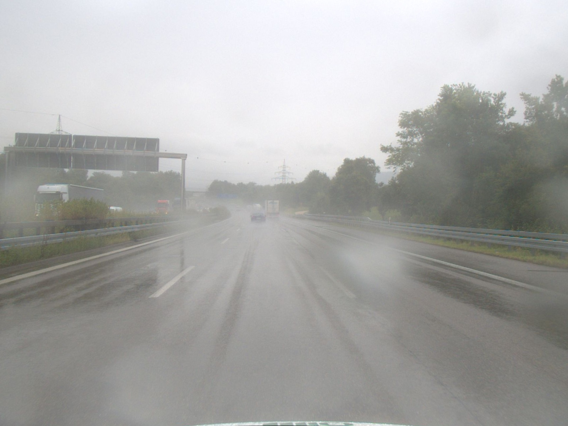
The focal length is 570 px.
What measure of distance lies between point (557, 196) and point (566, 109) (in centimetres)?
3296

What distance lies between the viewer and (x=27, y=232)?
18368 mm

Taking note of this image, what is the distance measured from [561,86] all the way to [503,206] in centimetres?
3086

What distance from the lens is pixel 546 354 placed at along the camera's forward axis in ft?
21.0

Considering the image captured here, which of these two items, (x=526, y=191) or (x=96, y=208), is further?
(x=526, y=191)

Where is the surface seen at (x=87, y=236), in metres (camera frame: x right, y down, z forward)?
(-7.45, 0.87, 21.72)

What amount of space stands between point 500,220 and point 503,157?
1071 cm

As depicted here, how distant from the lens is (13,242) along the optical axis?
1520cm

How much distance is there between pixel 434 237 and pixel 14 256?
23480 millimetres

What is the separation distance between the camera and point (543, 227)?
36.5 metres

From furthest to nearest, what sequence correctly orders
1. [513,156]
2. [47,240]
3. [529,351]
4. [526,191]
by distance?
[513,156] > [526,191] > [47,240] > [529,351]

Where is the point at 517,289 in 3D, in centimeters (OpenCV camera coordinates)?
(471, 147, 1162)

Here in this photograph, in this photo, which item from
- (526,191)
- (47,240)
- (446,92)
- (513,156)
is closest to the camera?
(47,240)

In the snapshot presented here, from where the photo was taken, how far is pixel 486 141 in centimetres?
5430

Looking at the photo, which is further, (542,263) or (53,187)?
(53,187)

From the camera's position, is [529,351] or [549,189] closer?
[529,351]

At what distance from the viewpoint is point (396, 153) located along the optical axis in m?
75.9

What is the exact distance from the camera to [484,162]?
56.2m

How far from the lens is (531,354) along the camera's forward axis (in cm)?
638

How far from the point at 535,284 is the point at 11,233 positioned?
13662 millimetres

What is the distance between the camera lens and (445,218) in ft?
155

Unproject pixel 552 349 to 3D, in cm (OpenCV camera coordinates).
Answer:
(307, 149, 661)

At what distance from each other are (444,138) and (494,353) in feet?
187
